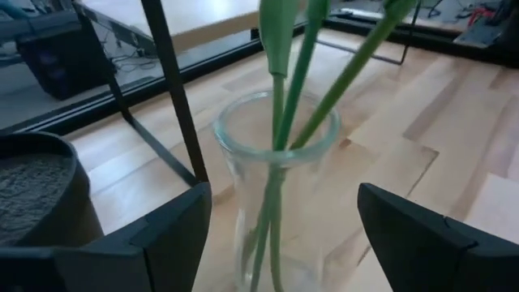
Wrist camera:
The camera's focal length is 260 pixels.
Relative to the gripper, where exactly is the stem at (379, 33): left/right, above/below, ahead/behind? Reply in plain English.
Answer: 2.4 cm to the right, 6.1 cm up and 1.3 cm back in the hand's frame.
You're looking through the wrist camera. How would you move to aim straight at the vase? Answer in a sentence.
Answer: Move 0.5 cm to the left and 1.0 cm up to align with the vase.
